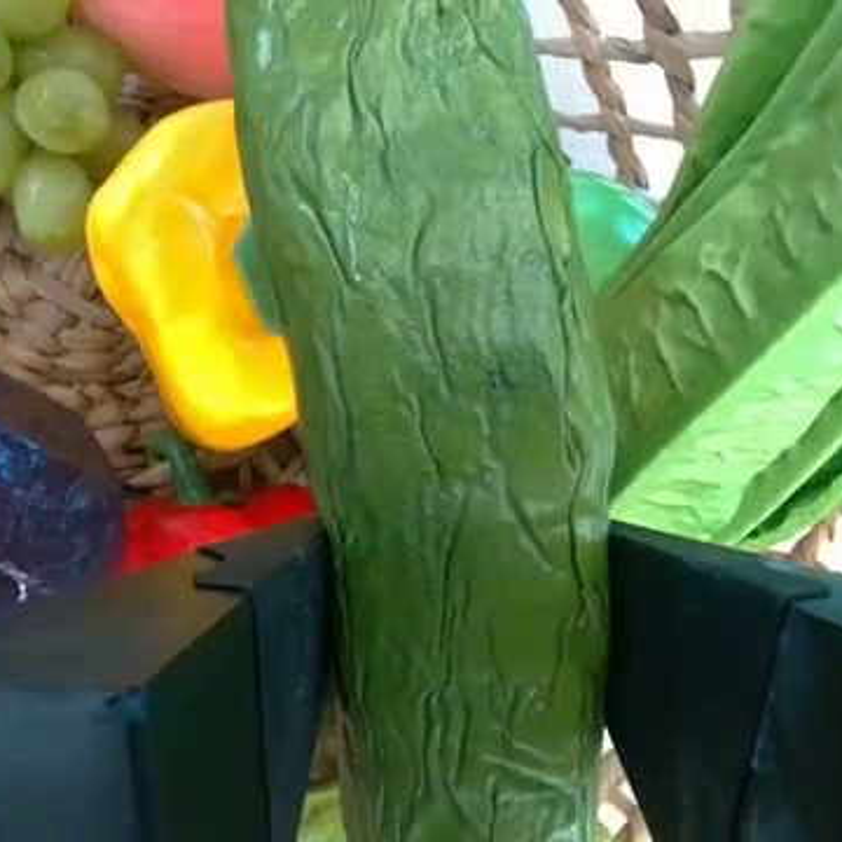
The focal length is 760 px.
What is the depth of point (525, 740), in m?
0.095
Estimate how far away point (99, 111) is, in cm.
17.4
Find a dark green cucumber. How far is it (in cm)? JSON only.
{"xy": [440, 328], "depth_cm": 9.2}
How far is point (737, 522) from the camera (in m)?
0.132
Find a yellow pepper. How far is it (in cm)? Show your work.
Pixel: (185, 279)
Opposite edges: (149, 131), (223, 453)
Apparent span = √((223 − 149)² + (453 − 131)²) = 330 px
Actual span ≈ 7.1 cm
Distance = focal length × actual span / apparent span = 760 × 7.1 / 330 = 16.4 cm
